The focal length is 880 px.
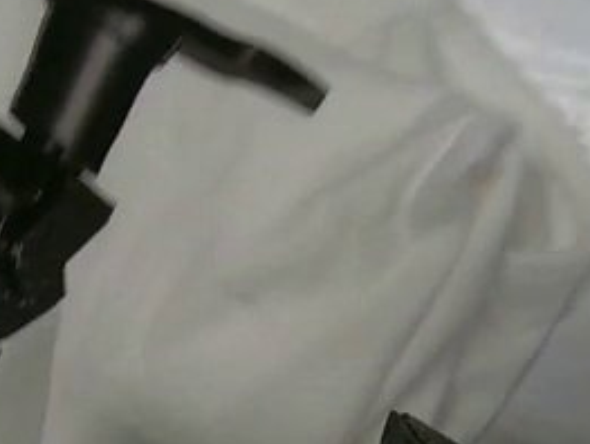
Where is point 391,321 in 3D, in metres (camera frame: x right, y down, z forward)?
(0.022, 0.023, 0.207)

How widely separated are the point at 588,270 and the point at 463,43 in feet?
0.193

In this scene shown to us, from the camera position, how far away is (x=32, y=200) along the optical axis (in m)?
0.221

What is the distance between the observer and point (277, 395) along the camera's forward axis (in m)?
0.208

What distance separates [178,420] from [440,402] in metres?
0.064

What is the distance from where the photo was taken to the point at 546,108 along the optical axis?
208 millimetres

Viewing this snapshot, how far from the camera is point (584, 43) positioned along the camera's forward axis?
0.677 feet

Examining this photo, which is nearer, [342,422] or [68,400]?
[342,422]

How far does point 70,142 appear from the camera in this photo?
21.9cm

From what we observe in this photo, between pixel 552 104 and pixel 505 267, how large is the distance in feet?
0.123

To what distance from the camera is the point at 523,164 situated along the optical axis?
20.8 centimetres

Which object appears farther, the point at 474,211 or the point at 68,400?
the point at 68,400

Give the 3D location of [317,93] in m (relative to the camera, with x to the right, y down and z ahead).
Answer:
(0.004, -0.028, 0.203)

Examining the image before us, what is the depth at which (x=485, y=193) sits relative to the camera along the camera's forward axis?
20.8cm

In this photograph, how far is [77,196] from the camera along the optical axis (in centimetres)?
21.6

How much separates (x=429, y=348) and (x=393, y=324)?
0.037ft

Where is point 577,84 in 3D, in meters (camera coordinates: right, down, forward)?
(0.061, -0.029, 0.206)

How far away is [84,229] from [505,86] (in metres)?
0.104

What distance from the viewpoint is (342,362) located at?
0.674ft

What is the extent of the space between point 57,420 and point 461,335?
0.108m
